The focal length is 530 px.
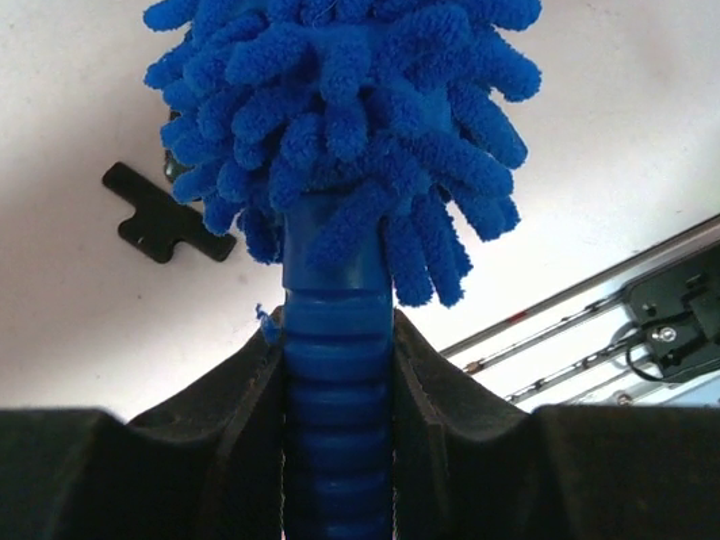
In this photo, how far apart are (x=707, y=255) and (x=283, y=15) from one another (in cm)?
34.4

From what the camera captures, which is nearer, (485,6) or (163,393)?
(485,6)

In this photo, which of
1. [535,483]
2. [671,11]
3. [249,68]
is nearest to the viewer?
[535,483]

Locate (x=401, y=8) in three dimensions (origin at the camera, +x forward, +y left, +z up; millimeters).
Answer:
(99, -8, 49)

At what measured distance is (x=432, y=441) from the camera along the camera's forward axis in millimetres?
65

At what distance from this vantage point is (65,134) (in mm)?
363

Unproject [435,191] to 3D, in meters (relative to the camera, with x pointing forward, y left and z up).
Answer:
(0.112, -0.016, 0.016)

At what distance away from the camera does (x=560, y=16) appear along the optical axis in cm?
35.6

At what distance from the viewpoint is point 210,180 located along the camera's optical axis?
11.5 centimetres

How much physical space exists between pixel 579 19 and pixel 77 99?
0.351m

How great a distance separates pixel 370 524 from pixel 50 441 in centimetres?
9.4

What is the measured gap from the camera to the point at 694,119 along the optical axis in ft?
1.164

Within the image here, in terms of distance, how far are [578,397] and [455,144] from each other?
1.001 feet

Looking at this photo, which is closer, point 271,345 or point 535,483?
point 535,483

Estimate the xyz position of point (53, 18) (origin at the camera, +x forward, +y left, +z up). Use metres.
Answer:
(0.363, 0.218, 0.179)

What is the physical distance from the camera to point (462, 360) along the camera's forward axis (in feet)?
1.183

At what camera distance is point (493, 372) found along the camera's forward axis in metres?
0.360

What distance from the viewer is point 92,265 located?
364mm

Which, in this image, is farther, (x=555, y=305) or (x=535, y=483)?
(x=555, y=305)

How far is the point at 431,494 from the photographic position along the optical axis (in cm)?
6.6

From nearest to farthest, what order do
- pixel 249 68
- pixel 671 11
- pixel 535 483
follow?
1. pixel 535 483
2. pixel 249 68
3. pixel 671 11

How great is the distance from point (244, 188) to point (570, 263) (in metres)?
0.299
